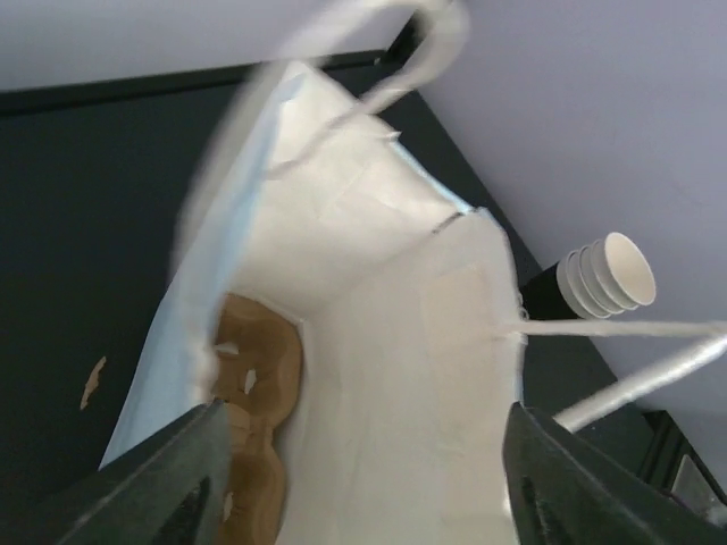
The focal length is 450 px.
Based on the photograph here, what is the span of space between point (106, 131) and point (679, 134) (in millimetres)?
651

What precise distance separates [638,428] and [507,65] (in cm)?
57.0

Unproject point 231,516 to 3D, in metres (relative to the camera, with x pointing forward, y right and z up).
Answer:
(0.310, -0.094, -0.169)

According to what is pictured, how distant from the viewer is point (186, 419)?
82 mm

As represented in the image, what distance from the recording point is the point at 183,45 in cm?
46.8

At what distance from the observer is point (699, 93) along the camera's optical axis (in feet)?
1.711

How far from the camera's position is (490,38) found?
0.652m

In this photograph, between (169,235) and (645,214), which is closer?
(169,235)

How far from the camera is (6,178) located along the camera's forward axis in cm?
35.4

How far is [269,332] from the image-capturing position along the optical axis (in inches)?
14.57

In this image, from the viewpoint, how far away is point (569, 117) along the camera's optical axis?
624 mm

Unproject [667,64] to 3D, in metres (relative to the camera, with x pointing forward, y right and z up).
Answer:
(0.531, 0.365, 0.255)

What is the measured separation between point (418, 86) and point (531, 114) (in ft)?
0.618

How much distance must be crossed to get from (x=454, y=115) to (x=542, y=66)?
0.515 feet

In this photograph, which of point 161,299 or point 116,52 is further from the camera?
point 116,52

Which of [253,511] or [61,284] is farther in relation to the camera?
[61,284]

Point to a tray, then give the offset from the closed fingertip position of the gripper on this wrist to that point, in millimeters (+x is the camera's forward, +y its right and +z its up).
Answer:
(256, 386), offset (267, -89, -57)

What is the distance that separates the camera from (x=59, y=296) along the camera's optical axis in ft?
1.118
